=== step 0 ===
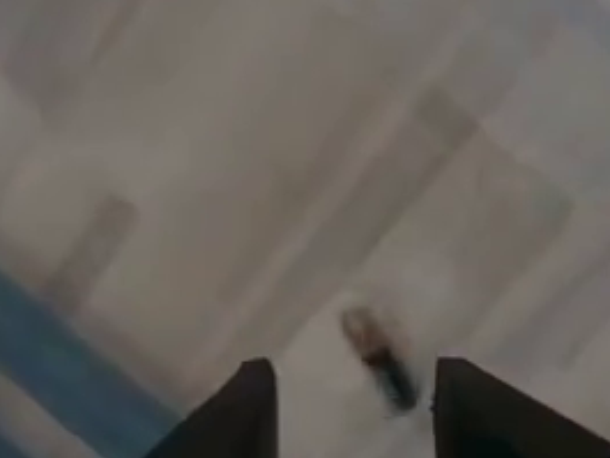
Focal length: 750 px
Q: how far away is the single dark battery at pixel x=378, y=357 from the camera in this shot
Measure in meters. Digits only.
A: 0.247
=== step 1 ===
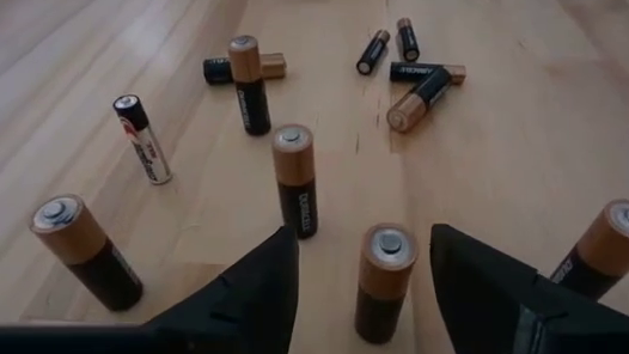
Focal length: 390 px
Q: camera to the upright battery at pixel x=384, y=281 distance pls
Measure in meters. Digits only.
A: 0.095
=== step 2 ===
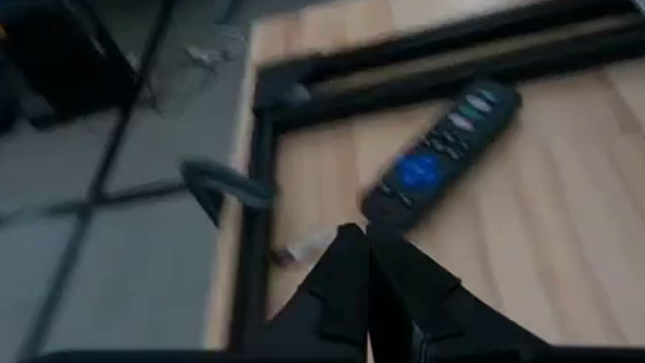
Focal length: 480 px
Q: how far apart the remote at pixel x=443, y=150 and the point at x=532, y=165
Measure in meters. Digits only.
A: 0.057
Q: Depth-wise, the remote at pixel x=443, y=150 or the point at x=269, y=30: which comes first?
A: remote at pixel x=443, y=150
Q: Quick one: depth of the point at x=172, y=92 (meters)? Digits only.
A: 2.019
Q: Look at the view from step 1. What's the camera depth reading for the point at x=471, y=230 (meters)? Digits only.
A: 0.155
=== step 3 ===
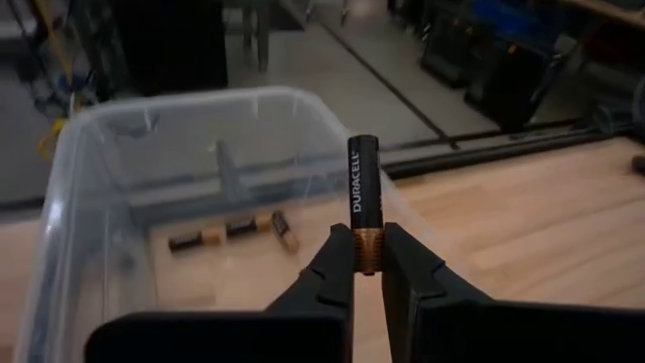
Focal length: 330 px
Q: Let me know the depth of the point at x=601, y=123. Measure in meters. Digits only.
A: 0.607
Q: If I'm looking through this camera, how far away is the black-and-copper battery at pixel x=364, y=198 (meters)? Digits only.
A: 0.100
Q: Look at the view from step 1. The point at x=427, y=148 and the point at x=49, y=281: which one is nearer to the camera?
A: point at x=49, y=281
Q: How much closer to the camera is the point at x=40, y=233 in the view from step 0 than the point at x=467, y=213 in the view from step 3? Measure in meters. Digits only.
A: 0.152
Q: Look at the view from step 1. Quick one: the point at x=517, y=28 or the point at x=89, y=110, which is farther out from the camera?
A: point at x=517, y=28
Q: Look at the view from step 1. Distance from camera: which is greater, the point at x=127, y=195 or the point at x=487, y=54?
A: point at x=487, y=54
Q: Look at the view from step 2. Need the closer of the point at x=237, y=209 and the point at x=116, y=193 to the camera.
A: point at x=237, y=209
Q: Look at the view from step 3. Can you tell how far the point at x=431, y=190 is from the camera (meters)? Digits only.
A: 0.442
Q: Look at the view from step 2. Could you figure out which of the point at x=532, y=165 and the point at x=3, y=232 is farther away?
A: point at x=3, y=232
